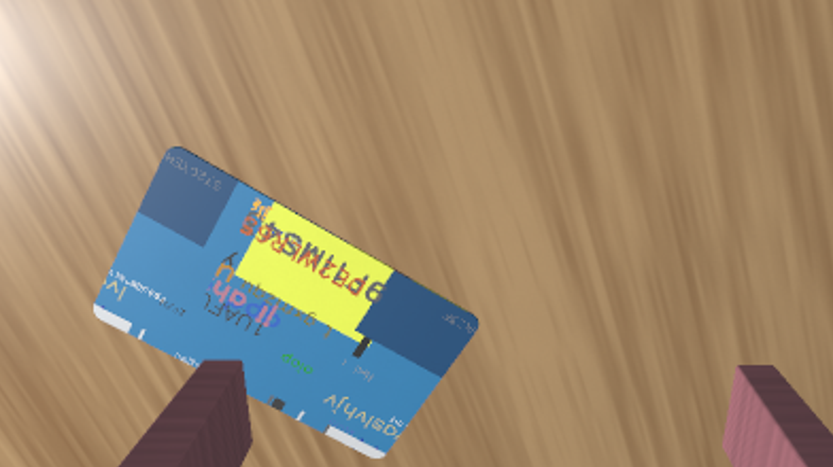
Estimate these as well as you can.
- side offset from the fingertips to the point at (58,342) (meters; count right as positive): -0.11
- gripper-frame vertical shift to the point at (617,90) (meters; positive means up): +0.05
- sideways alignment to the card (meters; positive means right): -0.05
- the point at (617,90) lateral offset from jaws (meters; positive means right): +0.03
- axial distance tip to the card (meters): 0.04
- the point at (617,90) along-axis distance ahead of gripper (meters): 0.04
